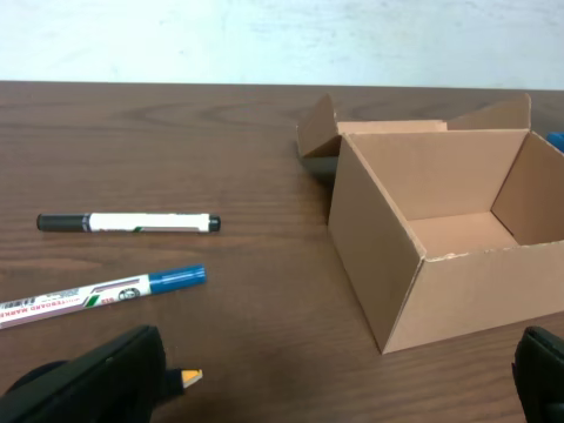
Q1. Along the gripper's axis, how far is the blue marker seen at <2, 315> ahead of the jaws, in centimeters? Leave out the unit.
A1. 11.2

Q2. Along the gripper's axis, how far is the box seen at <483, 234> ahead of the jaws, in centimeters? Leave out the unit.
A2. 26.5

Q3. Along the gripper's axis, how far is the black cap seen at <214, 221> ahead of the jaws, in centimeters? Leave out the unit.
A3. 21.9

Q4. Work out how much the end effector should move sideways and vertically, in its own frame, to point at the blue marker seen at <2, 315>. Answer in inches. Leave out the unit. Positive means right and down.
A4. -8.2, 3.5

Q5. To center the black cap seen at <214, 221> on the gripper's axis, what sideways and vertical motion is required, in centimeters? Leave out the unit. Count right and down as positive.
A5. -10.4, 7.9

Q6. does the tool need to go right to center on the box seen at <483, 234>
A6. yes

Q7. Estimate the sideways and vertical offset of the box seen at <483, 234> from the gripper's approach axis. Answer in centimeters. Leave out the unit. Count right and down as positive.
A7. 14.8, 11.7

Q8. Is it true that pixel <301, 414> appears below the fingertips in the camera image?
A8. yes

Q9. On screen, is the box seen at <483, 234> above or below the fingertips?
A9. above

